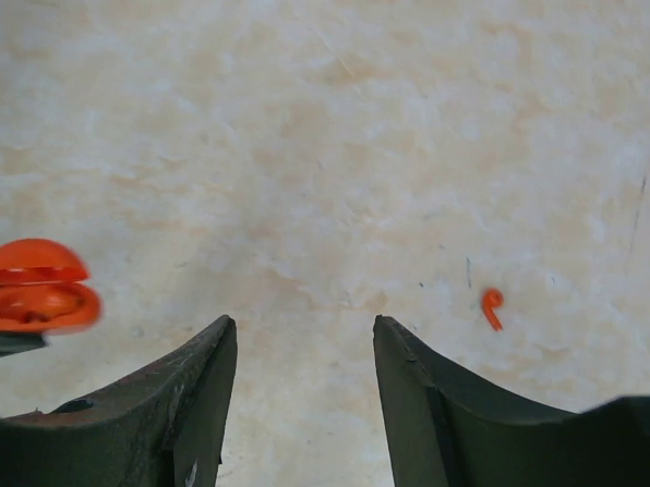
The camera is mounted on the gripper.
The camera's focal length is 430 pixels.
Query: How much distance separates the camera from the orange charging case seen at (x=33, y=272)?
Result: Its depth is about 188 millimetres.
Query: Estimate how far the orange charging case seen at (x=33, y=272) sits to the left or right of the gripper tips.
Result: 123 millimetres left, approximately.
